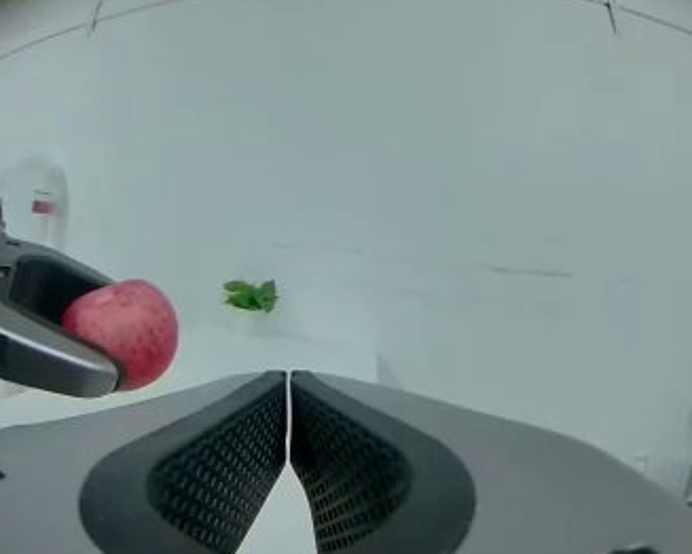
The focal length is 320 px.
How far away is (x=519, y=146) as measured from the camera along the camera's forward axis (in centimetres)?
91.6

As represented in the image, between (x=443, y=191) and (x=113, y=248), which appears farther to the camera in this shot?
(x=113, y=248)

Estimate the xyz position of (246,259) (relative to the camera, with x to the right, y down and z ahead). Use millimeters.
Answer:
(-333, -55, 1045)

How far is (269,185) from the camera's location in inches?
39.66

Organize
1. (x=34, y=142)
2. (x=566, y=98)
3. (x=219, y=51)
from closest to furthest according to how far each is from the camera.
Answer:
1. (x=566, y=98)
2. (x=219, y=51)
3. (x=34, y=142)

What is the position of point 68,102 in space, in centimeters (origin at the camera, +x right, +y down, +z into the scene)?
(-133.4, -79.4, 104.7)

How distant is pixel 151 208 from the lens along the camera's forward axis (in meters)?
1.059

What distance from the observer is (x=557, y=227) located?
36.63 inches

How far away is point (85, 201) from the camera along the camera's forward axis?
1.089m

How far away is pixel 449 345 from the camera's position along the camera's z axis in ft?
3.324

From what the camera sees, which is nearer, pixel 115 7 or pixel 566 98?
pixel 566 98

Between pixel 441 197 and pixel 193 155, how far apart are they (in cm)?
87.5

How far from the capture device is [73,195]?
109.5 centimetres

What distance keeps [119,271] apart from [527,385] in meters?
1.537

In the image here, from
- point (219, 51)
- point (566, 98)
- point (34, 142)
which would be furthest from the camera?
point (34, 142)

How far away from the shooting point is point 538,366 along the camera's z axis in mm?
984

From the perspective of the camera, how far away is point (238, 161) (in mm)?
1007

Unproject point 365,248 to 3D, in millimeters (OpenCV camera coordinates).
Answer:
(61, -88, 1007)

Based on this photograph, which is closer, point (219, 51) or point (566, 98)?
point (566, 98)

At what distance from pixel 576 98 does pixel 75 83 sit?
7.041 feet

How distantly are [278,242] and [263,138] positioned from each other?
362mm

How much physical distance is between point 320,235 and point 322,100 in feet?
1.503

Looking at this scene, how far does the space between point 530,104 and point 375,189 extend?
594 mm
